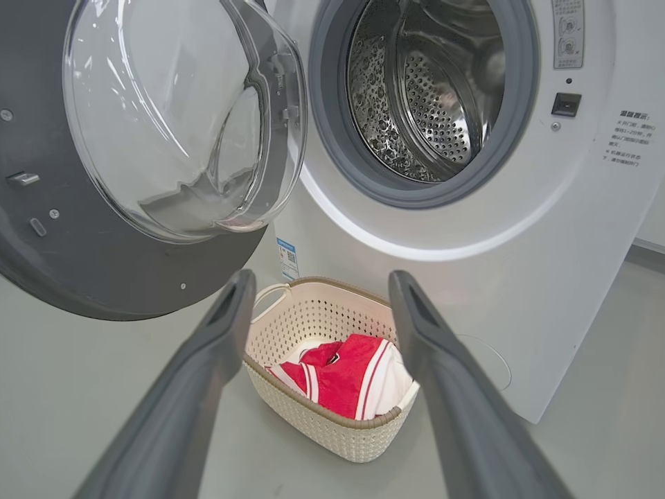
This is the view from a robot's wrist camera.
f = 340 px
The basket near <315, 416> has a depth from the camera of 425mm.
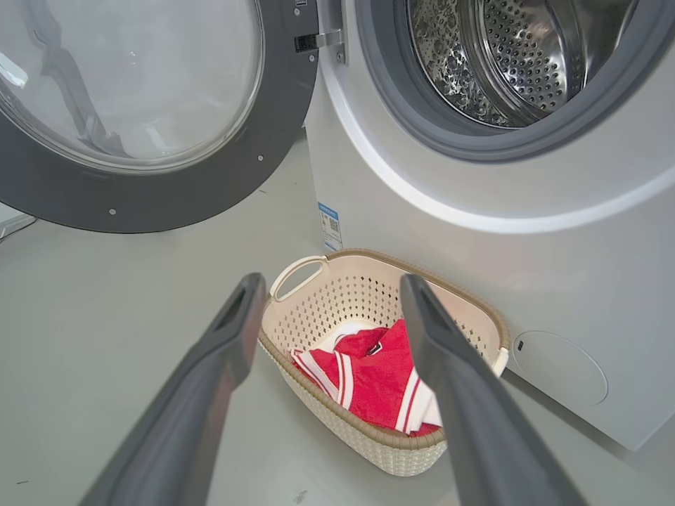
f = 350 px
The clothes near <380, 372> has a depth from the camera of 410mm.
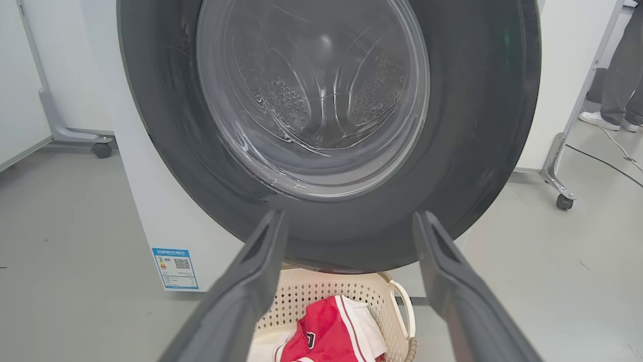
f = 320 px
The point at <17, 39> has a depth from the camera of 924mm.
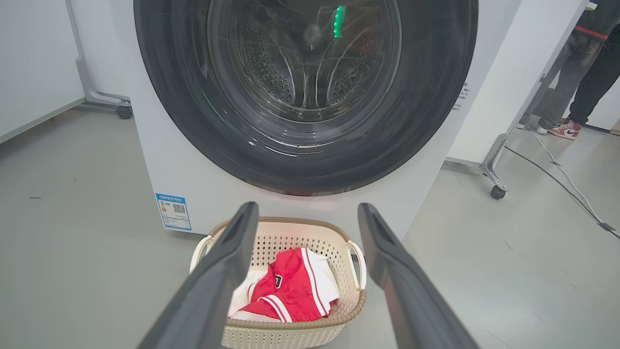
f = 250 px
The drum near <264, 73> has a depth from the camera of 444mm.
